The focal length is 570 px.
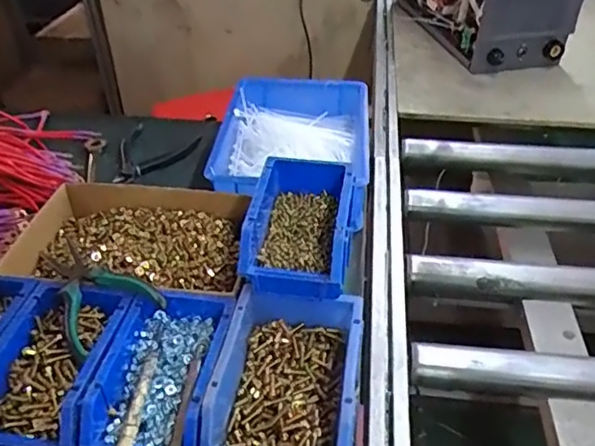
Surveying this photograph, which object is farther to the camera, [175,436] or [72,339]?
[72,339]

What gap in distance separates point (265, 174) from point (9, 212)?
356 millimetres

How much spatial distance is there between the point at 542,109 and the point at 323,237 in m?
0.662

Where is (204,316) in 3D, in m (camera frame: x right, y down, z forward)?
(-0.094, 0.094, 0.575)

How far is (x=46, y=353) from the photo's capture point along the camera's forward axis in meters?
0.536

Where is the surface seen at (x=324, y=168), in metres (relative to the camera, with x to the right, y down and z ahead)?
(0.031, -0.062, 0.652)

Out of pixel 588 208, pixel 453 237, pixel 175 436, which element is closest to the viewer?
pixel 175 436

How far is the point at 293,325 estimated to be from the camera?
57.5 centimetres

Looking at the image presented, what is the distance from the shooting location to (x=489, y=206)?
86.1 cm

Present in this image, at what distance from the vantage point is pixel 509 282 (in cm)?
73.8

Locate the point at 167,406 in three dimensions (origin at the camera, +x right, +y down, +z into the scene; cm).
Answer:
(-11.8, 16.7, 51.7)

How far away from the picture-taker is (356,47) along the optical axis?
1.658 meters

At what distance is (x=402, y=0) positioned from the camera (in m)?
1.420

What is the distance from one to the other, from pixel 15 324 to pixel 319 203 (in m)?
0.330

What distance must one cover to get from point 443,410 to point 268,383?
85.0 cm

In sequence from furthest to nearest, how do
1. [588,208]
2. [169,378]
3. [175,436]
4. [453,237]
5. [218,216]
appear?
[453,237] → [588,208] → [218,216] → [169,378] → [175,436]

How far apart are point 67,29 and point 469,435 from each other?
5.958 ft

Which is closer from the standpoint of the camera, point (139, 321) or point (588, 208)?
point (139, 321)

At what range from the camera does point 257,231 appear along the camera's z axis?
59.7 cm

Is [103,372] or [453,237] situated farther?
[453,237]

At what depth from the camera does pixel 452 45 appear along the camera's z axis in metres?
1.236

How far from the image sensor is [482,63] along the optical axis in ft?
3.723

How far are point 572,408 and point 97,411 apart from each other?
2.262ft
